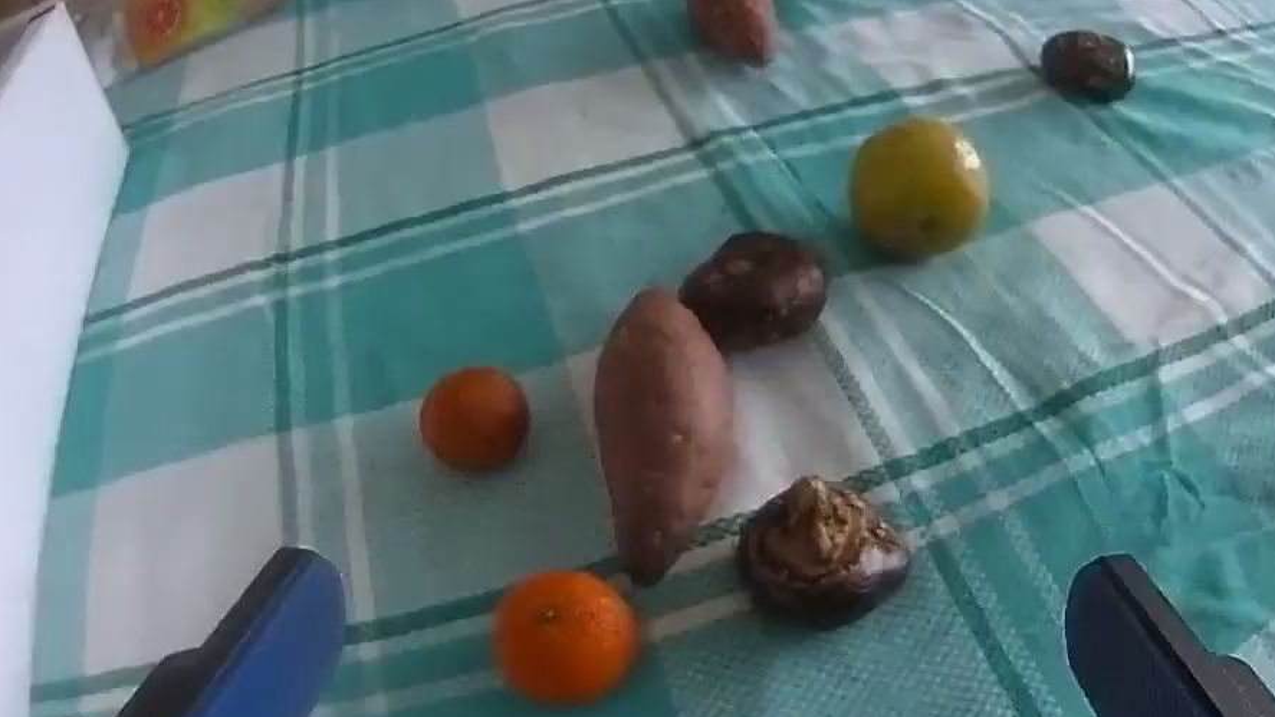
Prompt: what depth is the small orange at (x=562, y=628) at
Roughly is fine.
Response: 20 cm

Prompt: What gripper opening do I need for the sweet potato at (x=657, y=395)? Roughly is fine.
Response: 4 cm

